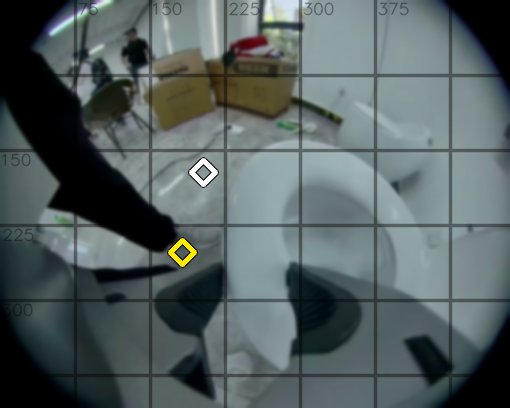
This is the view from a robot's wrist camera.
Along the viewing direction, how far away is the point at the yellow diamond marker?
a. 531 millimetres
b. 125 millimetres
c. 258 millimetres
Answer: a. 531 millimetres
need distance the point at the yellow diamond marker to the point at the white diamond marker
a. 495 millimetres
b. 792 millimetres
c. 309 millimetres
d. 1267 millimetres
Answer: a. 495 millimetres
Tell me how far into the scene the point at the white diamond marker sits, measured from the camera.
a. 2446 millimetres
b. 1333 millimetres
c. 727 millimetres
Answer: c. 727 millimetres
